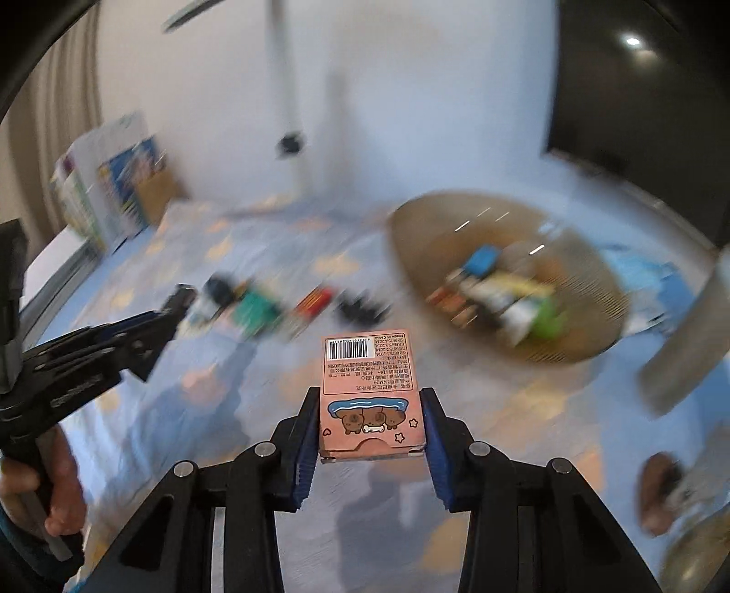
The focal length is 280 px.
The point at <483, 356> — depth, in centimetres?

The point at <483, 356> has a depth from the camera of 24.0 centimetres.

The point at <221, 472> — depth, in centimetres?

The point at <221, 472> has a depth from the camera of 6.8 centimetres.

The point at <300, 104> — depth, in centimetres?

The point at <300, 104> has a depth from the camera of 34.4 centimetres.

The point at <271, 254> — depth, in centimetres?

The point at <271, 254> has a depth from the camera of 34.3 centimetres.

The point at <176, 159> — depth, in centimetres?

The point at <176, 159> has a depth from the camera of 45.4 centimetres.

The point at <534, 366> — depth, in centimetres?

The point at <534, 366> has a depth from the camera of 23.0 centimetres.

